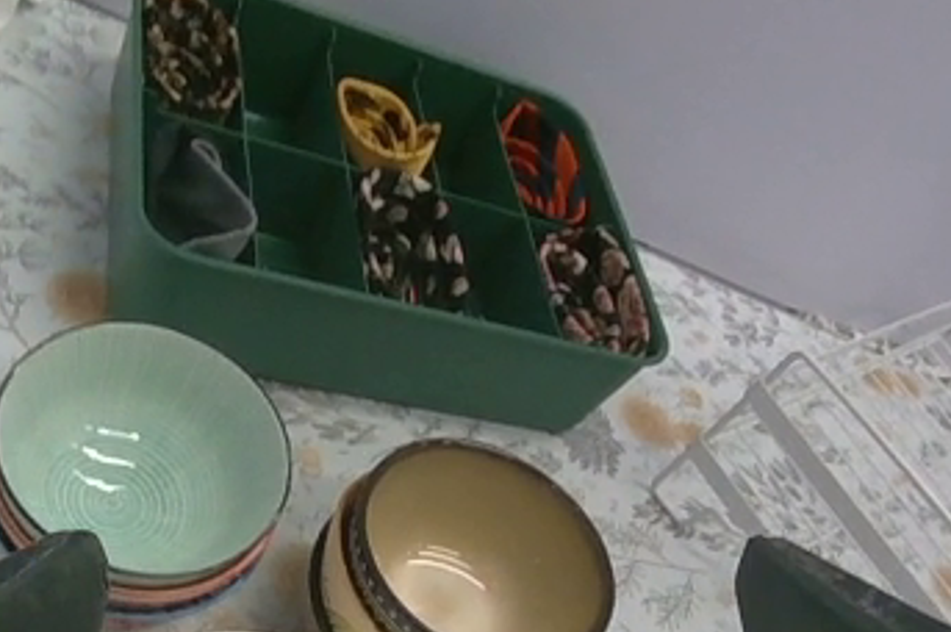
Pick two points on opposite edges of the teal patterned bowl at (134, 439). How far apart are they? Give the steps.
Real span ≈ 11.1 cm
Opposite edges: (11, 375), (272, 520)
Span in pixels = √((272 - 11)² + (520 - 375)²) = 299 px
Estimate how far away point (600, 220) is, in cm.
68.3
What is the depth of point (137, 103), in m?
0.522
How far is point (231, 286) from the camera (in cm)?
49.6
